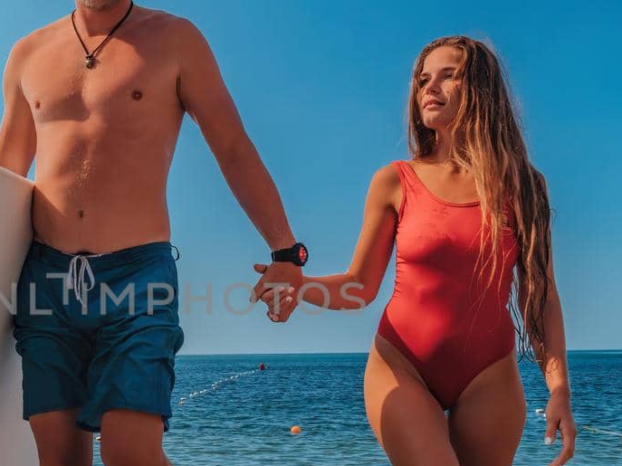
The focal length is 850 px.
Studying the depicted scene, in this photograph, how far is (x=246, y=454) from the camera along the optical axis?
44.8 ft

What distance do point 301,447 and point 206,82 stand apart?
41.8ft

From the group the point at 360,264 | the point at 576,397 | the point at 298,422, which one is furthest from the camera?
the point at 576,397

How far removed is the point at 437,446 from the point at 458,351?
1.10 feet

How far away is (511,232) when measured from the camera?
112 inches

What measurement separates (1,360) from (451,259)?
1.46 m

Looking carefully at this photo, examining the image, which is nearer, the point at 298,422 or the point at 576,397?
the point at 298,422

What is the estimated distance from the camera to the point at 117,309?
95.9 inches

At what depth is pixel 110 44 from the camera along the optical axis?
2.68 meters

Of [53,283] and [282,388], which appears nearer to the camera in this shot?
[53,283]

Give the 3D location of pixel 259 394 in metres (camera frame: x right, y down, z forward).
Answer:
(-2.00, 6.25, 32.64)

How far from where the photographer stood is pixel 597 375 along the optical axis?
53867 mm

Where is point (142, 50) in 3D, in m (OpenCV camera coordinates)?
(-0.53, -0.57, 2.66)

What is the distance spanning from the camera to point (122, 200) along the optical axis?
2544 mm

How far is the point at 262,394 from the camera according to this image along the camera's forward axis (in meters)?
32.7

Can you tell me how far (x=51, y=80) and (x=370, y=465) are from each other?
34.7 ft

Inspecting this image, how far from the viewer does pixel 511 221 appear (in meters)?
2.87

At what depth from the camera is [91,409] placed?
236 cm

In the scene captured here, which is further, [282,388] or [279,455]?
[282,388]

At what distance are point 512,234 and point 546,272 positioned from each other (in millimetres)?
170

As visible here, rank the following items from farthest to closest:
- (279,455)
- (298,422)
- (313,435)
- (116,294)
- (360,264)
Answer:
(298,422) → (313,435) → (279,455) → (360,264) → (116,294)

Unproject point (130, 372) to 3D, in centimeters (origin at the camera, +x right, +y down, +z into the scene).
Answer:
(-51, 39, 235)

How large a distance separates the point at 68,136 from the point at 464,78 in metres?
1.31
